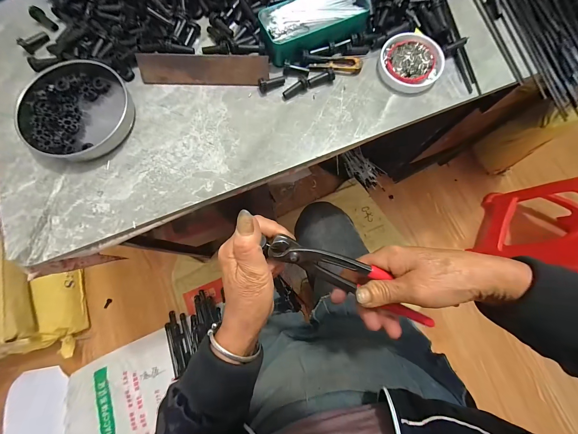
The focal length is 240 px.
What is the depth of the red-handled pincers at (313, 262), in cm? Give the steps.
Endpoints: (262, 245), (433, 319)
Physical span: about 19.1 cm
Span in pixels = sqrt((433 - 262)^2 + (319 - 245)^2) = 186 px
Depth = focal length * physical span / span in pixels = 240 * 19.1 / 186 = 24.6 cm
